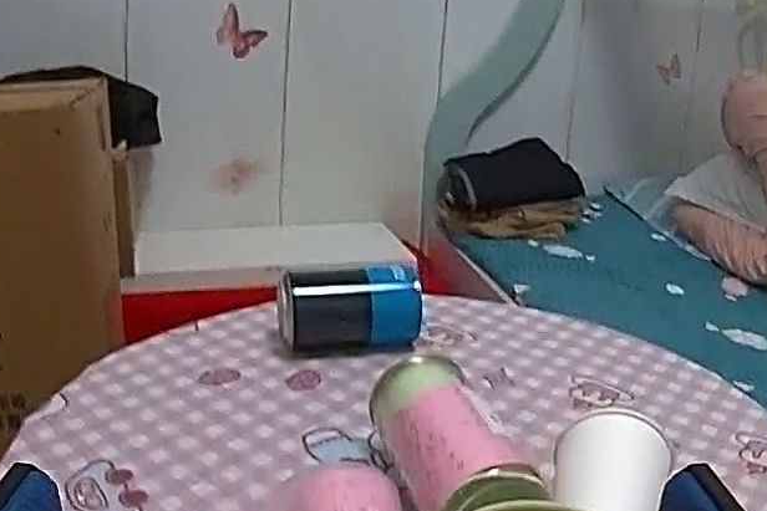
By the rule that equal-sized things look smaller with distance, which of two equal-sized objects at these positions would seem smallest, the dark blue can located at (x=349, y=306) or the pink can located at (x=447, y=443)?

the dark blue can

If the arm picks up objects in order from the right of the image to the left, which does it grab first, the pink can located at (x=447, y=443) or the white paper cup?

the white paper cup

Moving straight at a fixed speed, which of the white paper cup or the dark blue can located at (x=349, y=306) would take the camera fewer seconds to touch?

the white paper cup

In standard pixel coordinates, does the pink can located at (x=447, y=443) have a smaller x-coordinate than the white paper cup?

yes

